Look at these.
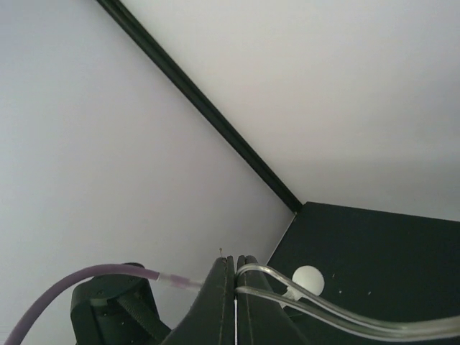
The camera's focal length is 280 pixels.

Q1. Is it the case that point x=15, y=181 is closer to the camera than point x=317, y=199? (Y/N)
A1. Y

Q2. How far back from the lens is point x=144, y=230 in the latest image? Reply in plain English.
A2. Close to 0.653 m.

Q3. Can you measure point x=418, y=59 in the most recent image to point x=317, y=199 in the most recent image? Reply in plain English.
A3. roughly 0.497 m

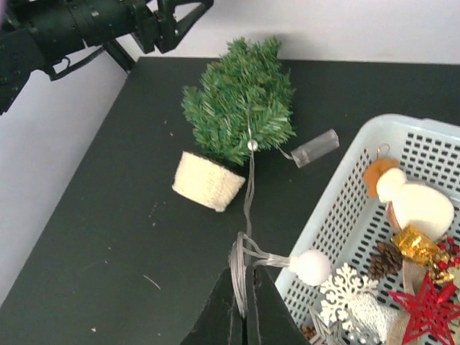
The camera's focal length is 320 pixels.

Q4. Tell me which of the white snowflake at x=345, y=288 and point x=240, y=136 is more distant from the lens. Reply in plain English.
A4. Point x=240, y=136 is deeper.

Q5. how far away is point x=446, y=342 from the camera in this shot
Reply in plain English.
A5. About 0.341 m.

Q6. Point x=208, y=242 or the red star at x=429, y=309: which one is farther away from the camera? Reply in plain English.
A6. Point x=208, y=242 lies farther out.

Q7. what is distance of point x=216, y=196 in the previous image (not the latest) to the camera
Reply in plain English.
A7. About 0.747 m from the camera.

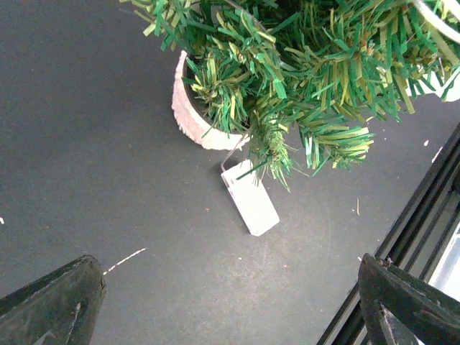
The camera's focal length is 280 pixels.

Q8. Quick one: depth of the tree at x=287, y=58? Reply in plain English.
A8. Maybe 0.115 m.

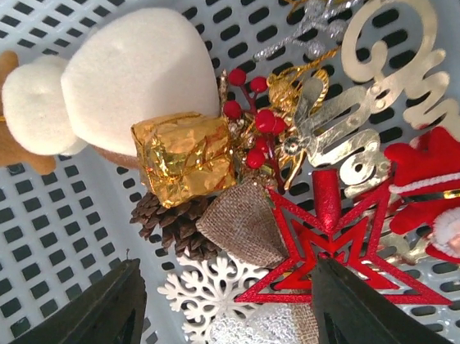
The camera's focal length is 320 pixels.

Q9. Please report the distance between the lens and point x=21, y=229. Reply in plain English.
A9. About 0.166 m.

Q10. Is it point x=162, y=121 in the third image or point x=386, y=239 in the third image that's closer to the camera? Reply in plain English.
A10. Point x=162, y=121 in the third image, by the look of it.

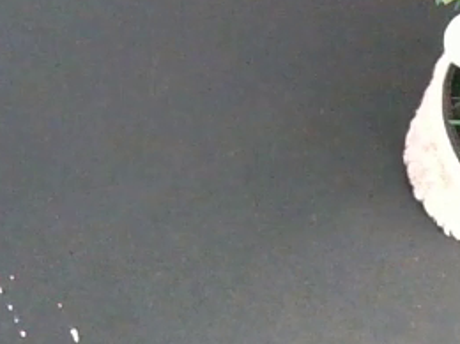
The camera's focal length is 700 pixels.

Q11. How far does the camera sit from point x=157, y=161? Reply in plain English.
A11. About 0.337 m from the camera.

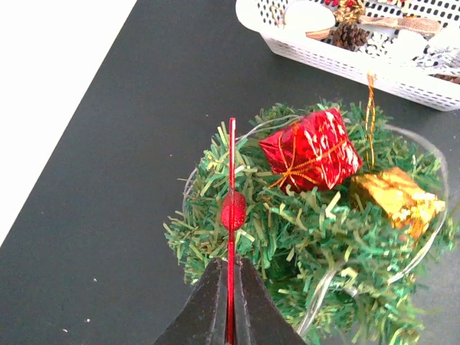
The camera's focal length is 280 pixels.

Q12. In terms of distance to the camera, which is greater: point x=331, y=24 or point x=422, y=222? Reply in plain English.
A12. point x=331, y=24

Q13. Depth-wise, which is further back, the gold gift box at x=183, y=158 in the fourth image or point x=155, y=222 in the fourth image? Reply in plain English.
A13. My answer is point x=155, y=222 in the fourth image.

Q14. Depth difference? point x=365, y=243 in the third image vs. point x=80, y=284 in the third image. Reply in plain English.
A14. Roughly 0.290 m farther from the camera.

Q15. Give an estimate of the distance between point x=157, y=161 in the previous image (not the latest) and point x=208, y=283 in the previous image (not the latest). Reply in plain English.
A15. Best guess: 0.062 m.

